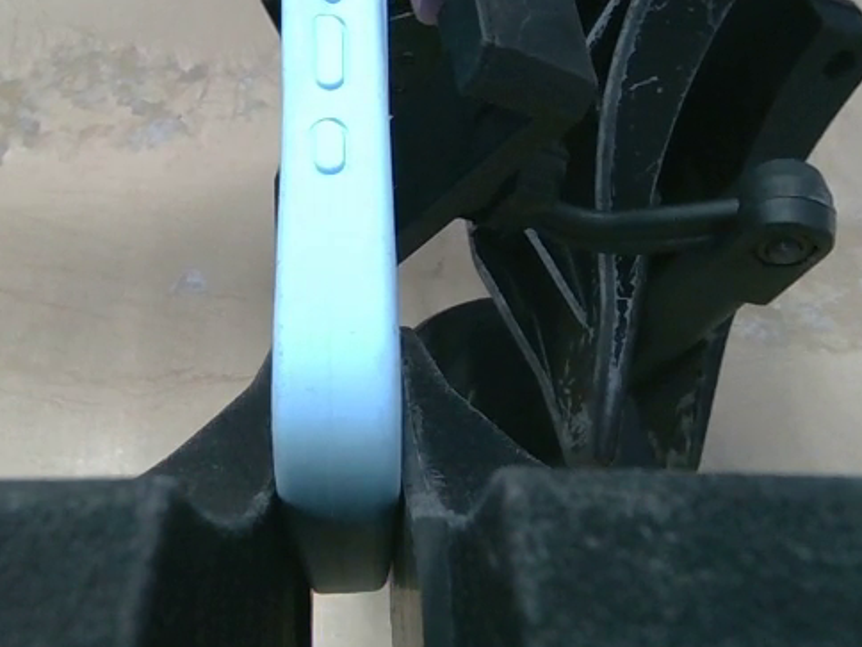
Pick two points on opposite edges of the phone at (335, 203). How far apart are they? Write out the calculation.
Physical size ≈ 1.1 cm
Edge pixels: (278, 205), (390, 203)
Size in pixels = √((390 − 278)² + (205 − 203)²) = 112 px
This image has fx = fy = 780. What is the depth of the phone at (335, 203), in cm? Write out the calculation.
Depth = focal length × physical size ÷ size in pixels = 780 × 1.1 ÷ 112 = 7.7 cm
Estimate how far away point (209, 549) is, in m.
0.045
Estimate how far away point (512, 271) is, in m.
0.220
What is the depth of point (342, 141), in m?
0.081
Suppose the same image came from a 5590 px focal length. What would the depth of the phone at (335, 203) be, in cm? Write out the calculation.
Depth = focal length × physical size ÷ size in pixels = 5590 × 1.1 ÷ 112 = 54.9 cm
